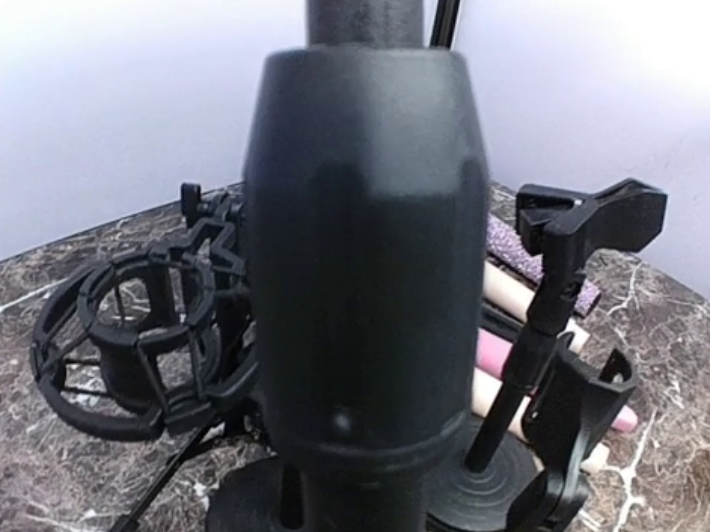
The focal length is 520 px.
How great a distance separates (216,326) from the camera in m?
0.193

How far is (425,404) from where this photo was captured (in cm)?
4.8

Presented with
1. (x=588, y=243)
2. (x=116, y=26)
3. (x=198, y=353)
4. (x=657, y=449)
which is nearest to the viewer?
(x=198, y=353)

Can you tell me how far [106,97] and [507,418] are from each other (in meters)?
0.530

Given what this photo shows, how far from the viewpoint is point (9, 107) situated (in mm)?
447

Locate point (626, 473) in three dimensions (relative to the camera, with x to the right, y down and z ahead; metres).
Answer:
(0.229, 0.171, 0.368)

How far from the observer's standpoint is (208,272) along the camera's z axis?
0.633 feet

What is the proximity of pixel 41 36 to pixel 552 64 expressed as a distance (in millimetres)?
749

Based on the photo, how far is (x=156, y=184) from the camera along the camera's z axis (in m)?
0.638

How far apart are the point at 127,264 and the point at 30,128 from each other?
406mm

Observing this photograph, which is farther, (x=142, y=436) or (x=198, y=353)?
(x=198, y=353)

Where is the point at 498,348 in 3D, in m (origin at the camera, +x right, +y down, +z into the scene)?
(0.124, 0.071, 0.432)

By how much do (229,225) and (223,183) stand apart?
0.511 meters

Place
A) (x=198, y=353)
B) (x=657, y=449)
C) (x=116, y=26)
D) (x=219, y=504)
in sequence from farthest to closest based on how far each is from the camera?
(x=116, y=26) > (x=657, y=449) > (x=219, y=504) > (x=198, y=353)

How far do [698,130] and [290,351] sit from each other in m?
0.819

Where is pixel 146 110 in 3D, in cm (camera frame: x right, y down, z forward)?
(-25.1, -19.1, 57.7)

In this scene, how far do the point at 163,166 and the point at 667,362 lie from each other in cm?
65.5

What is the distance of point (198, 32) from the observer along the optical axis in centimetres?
57.5

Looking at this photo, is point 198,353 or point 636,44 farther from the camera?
point 636,44

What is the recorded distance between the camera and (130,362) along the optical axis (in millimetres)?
160

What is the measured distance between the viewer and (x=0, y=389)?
0.351 meters

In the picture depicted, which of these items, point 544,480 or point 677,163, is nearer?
point 544,480

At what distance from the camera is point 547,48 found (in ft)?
2.563
